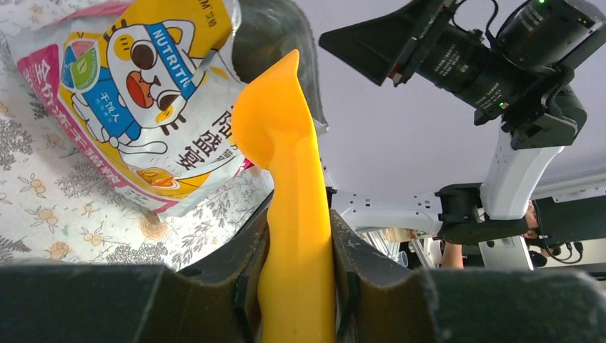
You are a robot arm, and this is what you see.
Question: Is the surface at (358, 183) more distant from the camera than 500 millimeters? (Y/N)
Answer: Y

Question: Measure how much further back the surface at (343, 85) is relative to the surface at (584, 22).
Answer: Around 530 millimeters

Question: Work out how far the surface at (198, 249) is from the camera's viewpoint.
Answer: Around 493 millimeters

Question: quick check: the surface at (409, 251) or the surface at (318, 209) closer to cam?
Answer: The surface at (318, 209)

